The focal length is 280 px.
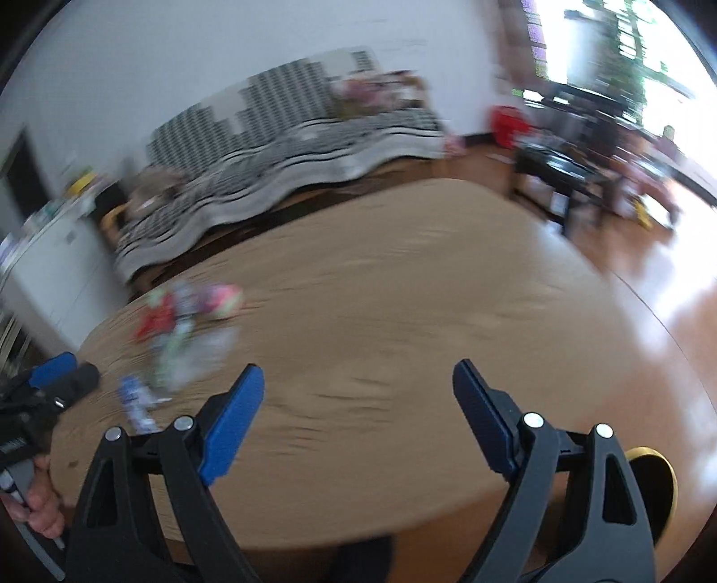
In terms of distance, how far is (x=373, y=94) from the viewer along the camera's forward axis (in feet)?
3.380

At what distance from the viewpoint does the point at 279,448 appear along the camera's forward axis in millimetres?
232

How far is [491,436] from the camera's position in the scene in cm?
7.1

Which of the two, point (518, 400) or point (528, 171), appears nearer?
point (518, 400)

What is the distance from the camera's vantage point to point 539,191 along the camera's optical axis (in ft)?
3.848

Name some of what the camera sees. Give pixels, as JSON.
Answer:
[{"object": "floor", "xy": [672, 323]}]

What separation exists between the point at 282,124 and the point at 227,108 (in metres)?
0.357

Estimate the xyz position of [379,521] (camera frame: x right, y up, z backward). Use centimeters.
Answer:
(1.6, -18.6, -16.7)

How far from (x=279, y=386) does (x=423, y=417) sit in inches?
6.28

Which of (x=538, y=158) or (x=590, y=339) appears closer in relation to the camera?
(x=590, y=339)

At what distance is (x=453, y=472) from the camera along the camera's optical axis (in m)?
0.184

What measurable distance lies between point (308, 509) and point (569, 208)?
1203 mm

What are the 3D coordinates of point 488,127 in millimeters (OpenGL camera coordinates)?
(1058, 1365, -1781)

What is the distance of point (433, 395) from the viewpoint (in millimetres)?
239

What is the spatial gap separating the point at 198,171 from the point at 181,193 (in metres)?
0.326

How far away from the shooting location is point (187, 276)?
531 mm

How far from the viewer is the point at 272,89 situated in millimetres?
1187

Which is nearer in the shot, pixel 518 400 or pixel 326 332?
pixel 518 400
